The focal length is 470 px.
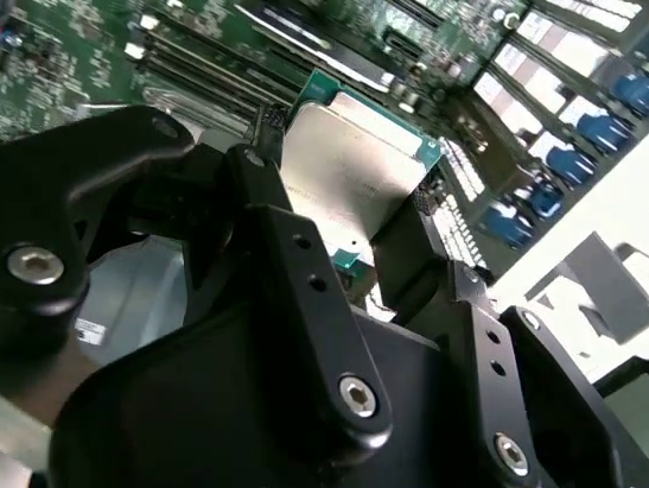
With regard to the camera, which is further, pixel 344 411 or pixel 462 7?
pixel 462 7

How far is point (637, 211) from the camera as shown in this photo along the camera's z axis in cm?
40.8

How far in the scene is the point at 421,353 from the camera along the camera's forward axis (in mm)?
95

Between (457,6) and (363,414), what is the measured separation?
29.6 centimetres

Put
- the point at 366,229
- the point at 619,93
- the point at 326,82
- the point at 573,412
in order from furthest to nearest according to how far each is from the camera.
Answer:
1. the point at 619,93
2. the point at 366,229
3. the point at 326,82
4. the point at 573,412

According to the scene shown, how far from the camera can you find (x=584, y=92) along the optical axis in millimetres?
229

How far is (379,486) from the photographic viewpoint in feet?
0.215

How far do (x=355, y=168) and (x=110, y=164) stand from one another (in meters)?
0.077

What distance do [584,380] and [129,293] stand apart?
0.306 m

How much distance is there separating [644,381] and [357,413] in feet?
7.019

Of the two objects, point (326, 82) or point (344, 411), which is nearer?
point (344, 411)

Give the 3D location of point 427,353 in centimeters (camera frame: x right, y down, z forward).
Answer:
(2.1, 2.2, 9.7)

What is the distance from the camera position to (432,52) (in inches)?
12.25

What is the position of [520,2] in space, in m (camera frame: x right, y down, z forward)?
(0.120, -0.147, 0.294)

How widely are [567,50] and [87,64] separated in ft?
0.948

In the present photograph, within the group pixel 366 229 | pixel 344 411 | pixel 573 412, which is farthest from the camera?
pixel 366 229

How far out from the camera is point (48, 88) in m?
0.314

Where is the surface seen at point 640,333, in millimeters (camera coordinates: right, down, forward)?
(196, 55, 296)

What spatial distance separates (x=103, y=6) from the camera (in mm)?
286

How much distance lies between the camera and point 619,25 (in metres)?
0.218

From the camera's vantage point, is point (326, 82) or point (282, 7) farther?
point (282, 7)

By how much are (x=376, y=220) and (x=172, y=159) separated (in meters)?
0.076

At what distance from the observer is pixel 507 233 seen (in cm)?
24.8
